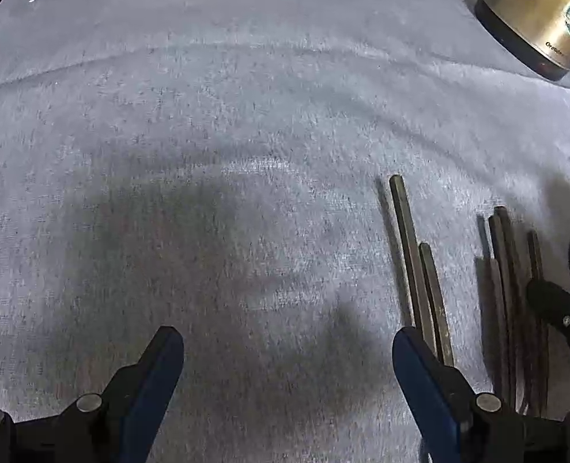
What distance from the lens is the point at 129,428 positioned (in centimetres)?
6.7

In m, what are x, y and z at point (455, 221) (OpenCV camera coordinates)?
(0.100, -0.007, 0.191)

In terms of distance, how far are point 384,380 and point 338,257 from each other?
0.062 m

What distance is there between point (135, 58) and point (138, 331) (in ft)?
0.568

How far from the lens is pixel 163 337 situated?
0.335ft

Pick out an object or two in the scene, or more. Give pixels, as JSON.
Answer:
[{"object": "gold kettle", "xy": [557, 0]}]

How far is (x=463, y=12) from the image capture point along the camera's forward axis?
34.2 cm

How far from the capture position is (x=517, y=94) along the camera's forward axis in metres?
0.279

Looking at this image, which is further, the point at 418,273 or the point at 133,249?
the point at 418,273

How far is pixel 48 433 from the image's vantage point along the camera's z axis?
0.063 meters

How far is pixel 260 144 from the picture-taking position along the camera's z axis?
187mm

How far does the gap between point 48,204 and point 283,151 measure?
12.7 centimetres

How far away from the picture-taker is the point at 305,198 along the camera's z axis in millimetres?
177

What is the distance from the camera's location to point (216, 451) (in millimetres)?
121

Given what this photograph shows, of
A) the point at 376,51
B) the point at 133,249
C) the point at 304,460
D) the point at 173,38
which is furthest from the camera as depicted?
the point at 376,51

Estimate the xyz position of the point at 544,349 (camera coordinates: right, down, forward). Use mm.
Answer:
(157, 70, 163)

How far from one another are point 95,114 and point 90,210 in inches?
2.51

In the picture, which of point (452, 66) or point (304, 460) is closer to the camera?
point (304, 460)
